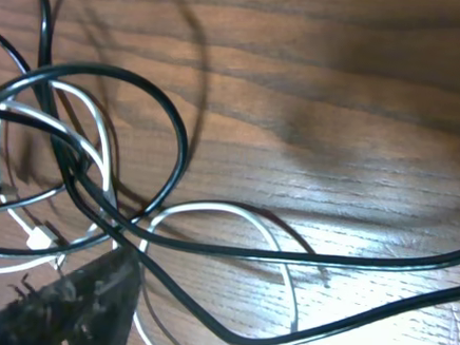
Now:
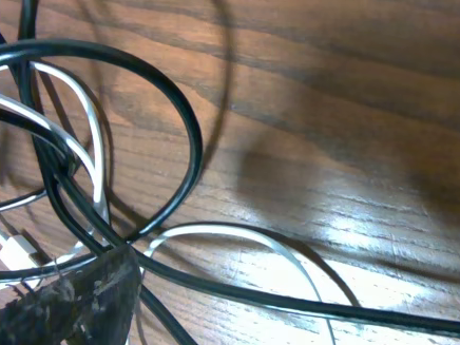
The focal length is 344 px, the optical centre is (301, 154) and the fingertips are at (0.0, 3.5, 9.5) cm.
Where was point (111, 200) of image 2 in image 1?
[118, 189]
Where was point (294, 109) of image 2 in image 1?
[256, 105]
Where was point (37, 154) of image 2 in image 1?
[56, 156]
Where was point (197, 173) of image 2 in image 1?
[184, 162]
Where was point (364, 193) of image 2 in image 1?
[313, 168]
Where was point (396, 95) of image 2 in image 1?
[330, 90]
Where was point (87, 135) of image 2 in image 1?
[96, 138]
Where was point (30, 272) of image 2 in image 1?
[56, 249]
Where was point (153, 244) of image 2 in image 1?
[153, 222]
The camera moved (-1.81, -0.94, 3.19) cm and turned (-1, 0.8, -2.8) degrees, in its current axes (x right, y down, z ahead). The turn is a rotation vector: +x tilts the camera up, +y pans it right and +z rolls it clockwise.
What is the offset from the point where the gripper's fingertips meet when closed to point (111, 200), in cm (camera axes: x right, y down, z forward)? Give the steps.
Same point in image 1: (118, 189)
Lens distortion: small
With the camera's turn undone = (118, 189) rotated by (1, -0.8, 2.8) degrees = (111, 174)
Shift in y = 174 - 200 = -26 px
Pixels from centre = 174 - 154 = 20 px
Depth = (focal length × move down - pixels from centre × move ahead) / shift = (344 × (-0.94) - 20 × 3.19) / (-26) = (-323.36 - 63.8) / (-26) = -387.16 / (-26) = 14.9 cm
Right of the camera = (x - centre x) × depth / focal length = (111 - 301) × 14.9 / 344 = -8.2 cm
Down from the camera = (y - centre y) × depth / focal length = (200 - 154) × 14.9 / 344 = 2.0 cm
From the fingertips = (right, down, depth) - fingertips = (-8.2, 2.0, 14.9) - (0.0, 3.5, 9.5) = (-8.2, -1.5, 5.4) cm
If I closed now, would that point be between the fingertips? no
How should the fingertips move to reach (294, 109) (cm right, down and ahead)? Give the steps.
Same point in image 1: (256, 105)
Lens distortion: small
With the camera's turn undone = (256, 105) rotated by (1, -0.8, 2.8) degrees = (254, 96)
Shift in x = 254 - 294 = -40 px
Pixels from centre = 254 - 301 = -47 px
Depth = (focal length × move right - pixels from centre × move ahead) / shift = (344 × (-1.81) - (-47) × 3.19) / (-40) = (-622.64 - (-149.93)) / (-40) = -472.71 / (-40) = 11.8 cm
Right of the camera = (x - centre x) × depth / focal length = (294 - 301) × 11.8 / 344 = -0.2 cm
Down from the camera = (y - centre y) × depth / focal length = (109 - 154) × 11.8 / 344 = -1.5 cm
From the fingertips = (right, down, depth) - fingertips = (-0.2, -1.5, 11.8) - (0.0, 3.5, 9.5) = (-0.2, -5.0, 2.3) cm
If I closed now, would that point be between the fingertips? no
